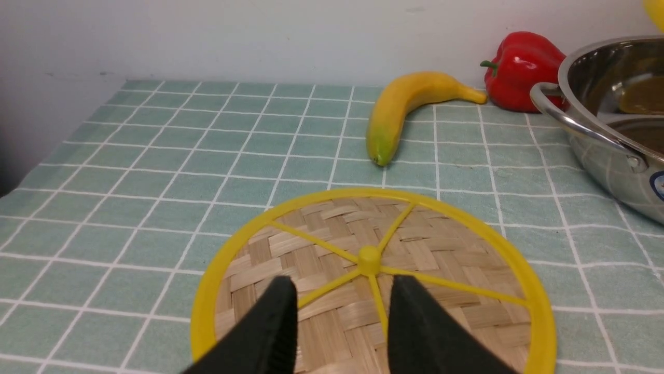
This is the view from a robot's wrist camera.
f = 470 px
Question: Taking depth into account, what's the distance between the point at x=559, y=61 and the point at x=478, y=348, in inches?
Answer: About 18.0 inches apart.

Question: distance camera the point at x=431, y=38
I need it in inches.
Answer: 20.2 inches or so.

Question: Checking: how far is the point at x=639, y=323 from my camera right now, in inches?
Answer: It's roughly 11.2 inches from the lens.

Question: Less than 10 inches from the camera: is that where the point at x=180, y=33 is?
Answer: no

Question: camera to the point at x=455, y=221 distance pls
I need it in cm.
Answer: About 33.5 centimetres from the camera.

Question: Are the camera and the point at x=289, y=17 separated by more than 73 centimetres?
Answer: no

